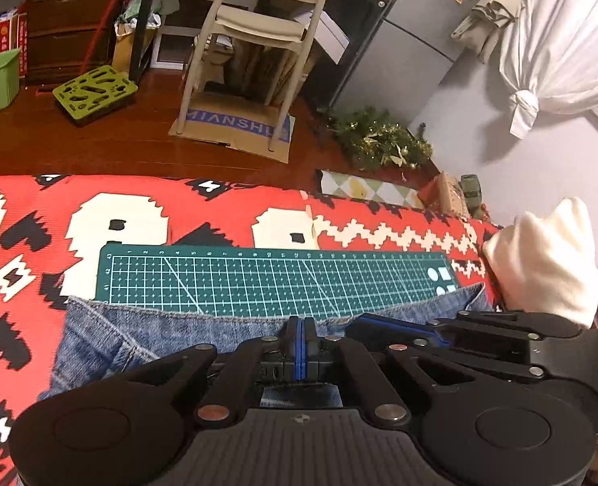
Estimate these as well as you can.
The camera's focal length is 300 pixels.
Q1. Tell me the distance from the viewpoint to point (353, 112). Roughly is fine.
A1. 141 centimeters

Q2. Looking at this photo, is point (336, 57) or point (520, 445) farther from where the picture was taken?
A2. point (336, 57)

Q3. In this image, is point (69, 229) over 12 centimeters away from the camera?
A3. yep

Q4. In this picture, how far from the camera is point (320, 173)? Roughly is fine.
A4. 112 centimeters

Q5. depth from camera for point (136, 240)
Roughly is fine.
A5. 17 centimeters

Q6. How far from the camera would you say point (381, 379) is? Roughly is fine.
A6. 7 centimeters

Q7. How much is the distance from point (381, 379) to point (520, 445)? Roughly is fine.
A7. 4 centimeters

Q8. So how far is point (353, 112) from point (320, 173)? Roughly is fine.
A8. 53 centimeters

